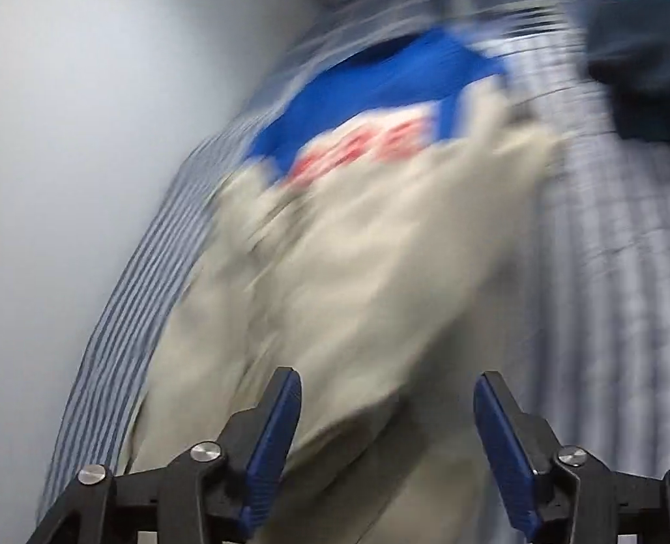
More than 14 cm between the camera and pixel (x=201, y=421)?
yep
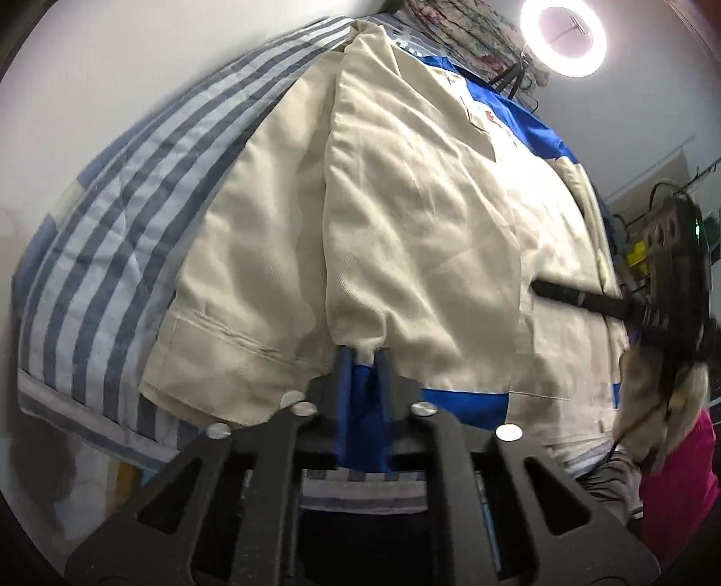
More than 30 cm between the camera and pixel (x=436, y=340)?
nope
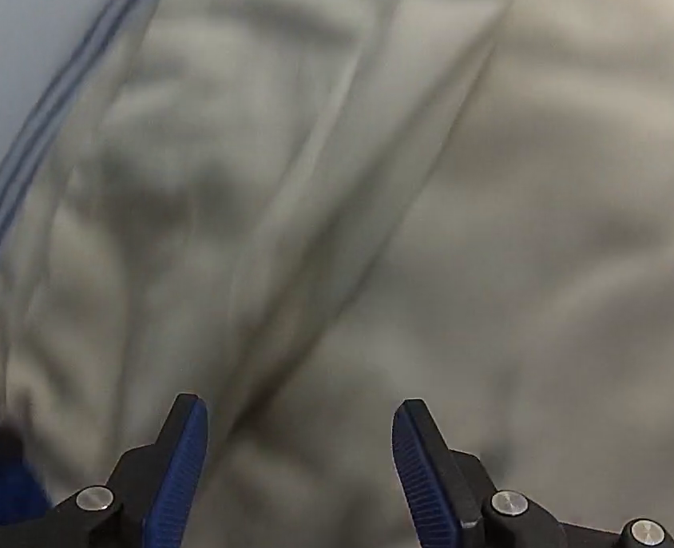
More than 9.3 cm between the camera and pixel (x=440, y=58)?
yep
